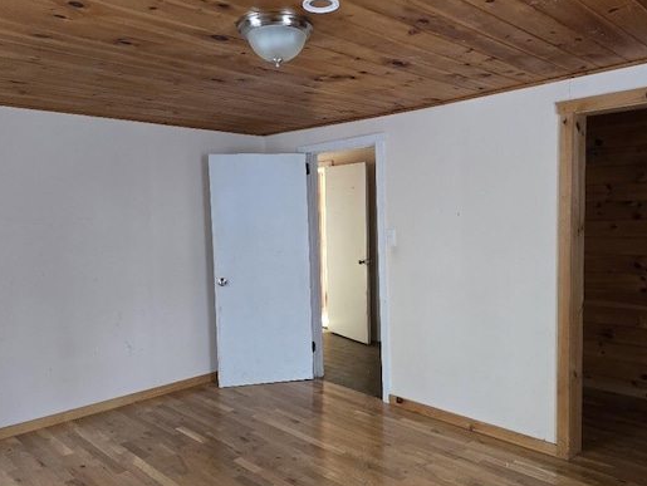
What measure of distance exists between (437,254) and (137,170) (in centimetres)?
237

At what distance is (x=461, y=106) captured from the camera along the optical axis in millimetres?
3365

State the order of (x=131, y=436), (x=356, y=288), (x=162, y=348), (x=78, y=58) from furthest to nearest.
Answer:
(x=356, y=288) → (x=162, y=348) → (x=131, y=436) → (x=78, y=58)

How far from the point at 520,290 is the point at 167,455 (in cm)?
234

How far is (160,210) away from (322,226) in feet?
7.69

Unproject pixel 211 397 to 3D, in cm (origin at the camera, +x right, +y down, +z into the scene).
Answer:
(-89, 123, 418)

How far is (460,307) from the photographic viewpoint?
3436 mm

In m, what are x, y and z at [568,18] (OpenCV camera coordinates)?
(0.91, -0.84, 1.97)

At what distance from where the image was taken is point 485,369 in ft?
10.9

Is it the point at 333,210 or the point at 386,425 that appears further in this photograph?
the point at 333,210

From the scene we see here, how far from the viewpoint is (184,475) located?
290cm

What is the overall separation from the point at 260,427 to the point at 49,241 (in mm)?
1935

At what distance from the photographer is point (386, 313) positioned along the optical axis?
388 centimetres

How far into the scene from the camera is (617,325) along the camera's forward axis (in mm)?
4071

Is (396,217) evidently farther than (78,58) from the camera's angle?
Yes

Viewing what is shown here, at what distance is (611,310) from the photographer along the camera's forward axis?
4106 mm

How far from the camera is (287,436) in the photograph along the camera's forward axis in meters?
3.37

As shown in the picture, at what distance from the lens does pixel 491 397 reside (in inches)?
130

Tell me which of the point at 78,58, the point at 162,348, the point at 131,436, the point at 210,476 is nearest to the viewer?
the point at 78,58

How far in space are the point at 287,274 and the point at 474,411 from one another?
6.21ft

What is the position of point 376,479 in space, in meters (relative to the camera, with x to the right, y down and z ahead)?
(0.28, 1.26, 2.78)

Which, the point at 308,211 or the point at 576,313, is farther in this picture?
the point at 308,211

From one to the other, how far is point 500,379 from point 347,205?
2.96 m
